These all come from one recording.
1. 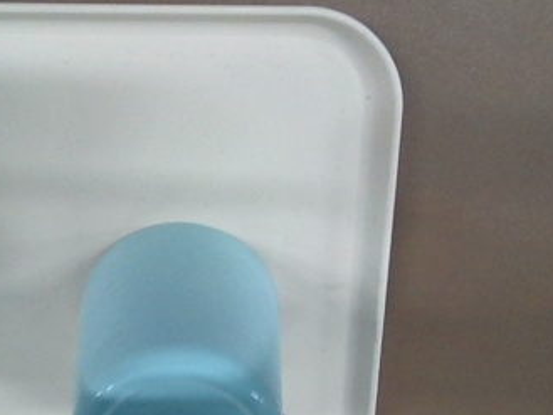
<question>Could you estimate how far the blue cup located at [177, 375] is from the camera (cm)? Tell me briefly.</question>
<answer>16.1 cm from the camera.</answer>
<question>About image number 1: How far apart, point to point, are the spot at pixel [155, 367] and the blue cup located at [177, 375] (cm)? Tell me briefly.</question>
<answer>About 0.6 cm.</answer>
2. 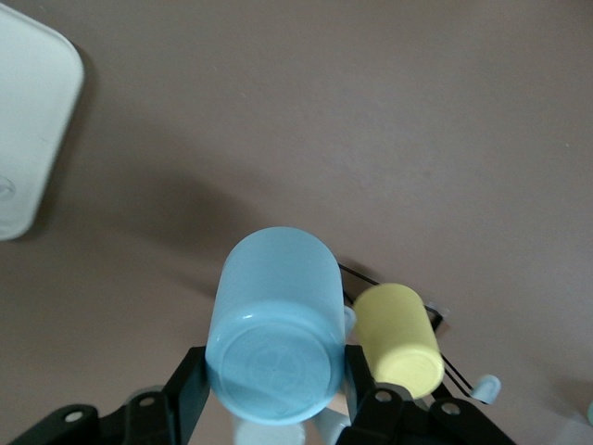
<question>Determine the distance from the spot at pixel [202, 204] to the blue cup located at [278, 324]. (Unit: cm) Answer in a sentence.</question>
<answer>They're about 28.4 cm apart.</answer>
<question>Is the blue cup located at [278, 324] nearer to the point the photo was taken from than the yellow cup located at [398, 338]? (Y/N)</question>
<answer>Y</answer>
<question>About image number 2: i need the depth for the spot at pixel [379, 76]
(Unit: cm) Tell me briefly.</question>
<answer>Around 38.7 cm.</answer>
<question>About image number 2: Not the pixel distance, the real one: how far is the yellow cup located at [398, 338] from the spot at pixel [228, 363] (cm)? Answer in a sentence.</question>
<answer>It's about 20.5 cm.</answer>
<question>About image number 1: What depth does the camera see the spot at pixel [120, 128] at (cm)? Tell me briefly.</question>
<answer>Around 22.3 cm.</answer>
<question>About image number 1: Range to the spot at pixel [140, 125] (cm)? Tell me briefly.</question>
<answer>Maybe 22.4 cm.</answer>
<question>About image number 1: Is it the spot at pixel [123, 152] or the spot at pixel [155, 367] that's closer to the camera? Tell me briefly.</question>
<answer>Closer: the spot at pixel [155, 367]</answer>
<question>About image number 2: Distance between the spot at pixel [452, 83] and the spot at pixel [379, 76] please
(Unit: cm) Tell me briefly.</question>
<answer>Estimated: 8.5 cm.</answer>
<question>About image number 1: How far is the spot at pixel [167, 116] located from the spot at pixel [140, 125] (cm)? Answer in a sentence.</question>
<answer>I'd say 1.0 cm.</answer>
